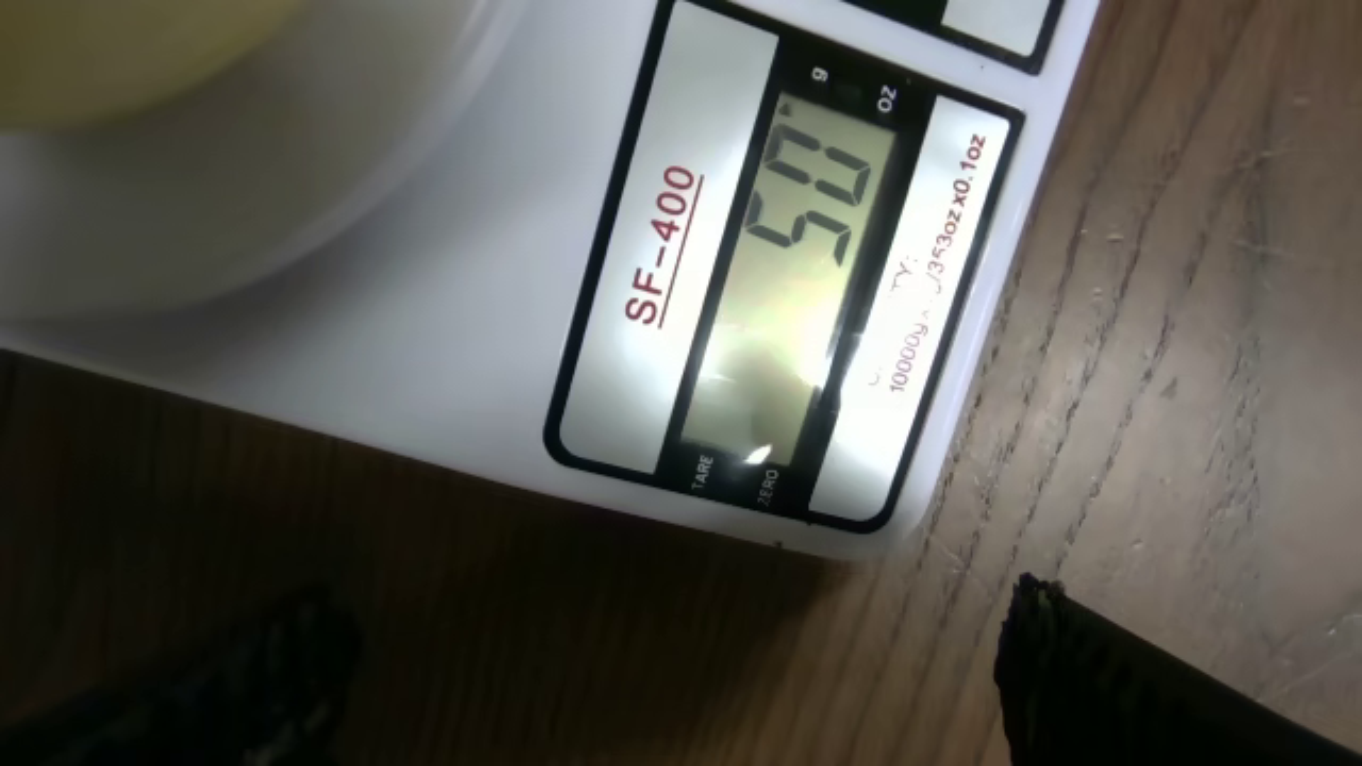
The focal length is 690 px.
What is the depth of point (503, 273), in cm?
9.6
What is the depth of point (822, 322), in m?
0.103
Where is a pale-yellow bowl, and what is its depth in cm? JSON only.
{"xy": [101, 56], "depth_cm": 7.4}
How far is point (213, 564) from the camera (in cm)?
12.5
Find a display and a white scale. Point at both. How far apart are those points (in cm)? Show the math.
Display: at (824, 158), depth ≈ 10.0 cm
White scale: at (650, 315), depth ≈ 9.9 cm
Difference across the image ≈ 3.4 cm
Depth difference = 10.0 - 9.9 = 0.1 cm
Total distance = sqrt(difference across the image^2 + depth difference^2) = sqrt(3.4^2 + 0.1^2) = 3.4 cm
